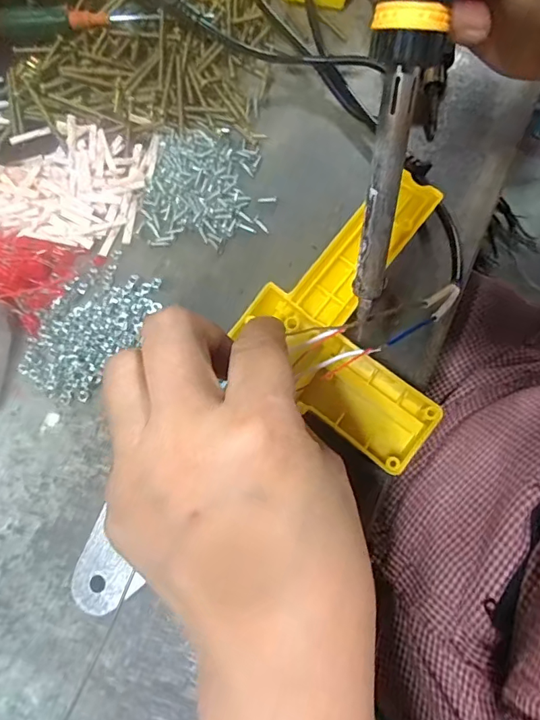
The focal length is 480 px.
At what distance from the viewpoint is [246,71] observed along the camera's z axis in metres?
0.348

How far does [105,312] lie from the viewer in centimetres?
28.4

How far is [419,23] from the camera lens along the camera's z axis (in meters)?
0.150

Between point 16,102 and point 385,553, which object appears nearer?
point 16,102

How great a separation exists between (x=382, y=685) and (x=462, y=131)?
15.92 inches

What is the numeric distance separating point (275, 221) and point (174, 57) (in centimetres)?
13.3

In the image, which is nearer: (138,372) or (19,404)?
(138,372)

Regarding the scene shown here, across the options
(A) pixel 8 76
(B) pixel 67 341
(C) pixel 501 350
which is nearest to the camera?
(B) pixel 67 341

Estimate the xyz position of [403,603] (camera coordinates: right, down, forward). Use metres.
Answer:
(0.097, 0.178, 0.348)

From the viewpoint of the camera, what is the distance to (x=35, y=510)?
260 millimetres

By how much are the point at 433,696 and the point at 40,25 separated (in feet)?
1.732

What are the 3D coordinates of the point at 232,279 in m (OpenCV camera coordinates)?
(-0.023, -0.051, 0.300)

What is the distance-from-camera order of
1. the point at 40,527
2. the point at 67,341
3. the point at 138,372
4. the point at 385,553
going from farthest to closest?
the point at 385,553 → the point at 67,341 → the point at 40,527 → the point at 138,372

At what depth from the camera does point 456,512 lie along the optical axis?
35.1cm

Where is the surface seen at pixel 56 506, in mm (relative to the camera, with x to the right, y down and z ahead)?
(-116, 80, 261)

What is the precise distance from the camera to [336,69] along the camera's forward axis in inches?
13.03

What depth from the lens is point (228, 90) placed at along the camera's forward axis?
0.337 m

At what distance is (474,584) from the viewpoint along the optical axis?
31.3cm

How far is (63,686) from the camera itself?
235mm

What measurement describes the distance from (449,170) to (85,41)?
0.264m

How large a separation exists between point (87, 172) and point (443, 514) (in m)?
0.348

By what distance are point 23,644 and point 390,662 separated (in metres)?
0.257

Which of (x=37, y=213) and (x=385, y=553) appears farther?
(x=385, y=553)
